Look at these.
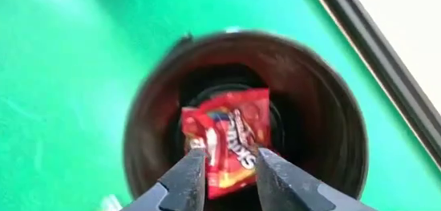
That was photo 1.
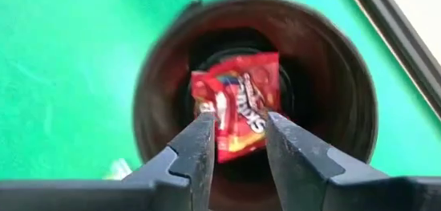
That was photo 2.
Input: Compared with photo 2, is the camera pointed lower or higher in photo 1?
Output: Higher.
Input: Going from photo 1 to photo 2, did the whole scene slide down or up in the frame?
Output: Up.
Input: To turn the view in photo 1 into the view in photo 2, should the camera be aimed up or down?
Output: Down.
